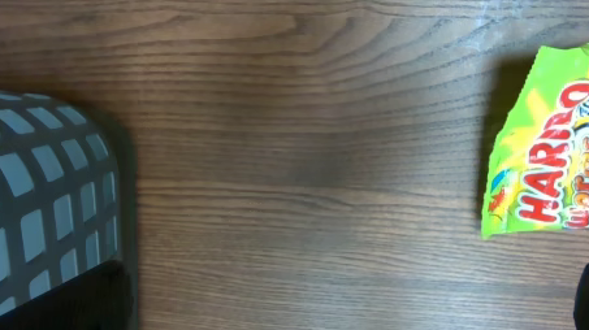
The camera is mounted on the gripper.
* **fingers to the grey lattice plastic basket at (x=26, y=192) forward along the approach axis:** 9.4 cm
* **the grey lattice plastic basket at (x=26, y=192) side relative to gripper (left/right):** left
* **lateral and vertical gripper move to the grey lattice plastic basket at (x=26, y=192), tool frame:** 15.0 cm left, 3.9 cm down
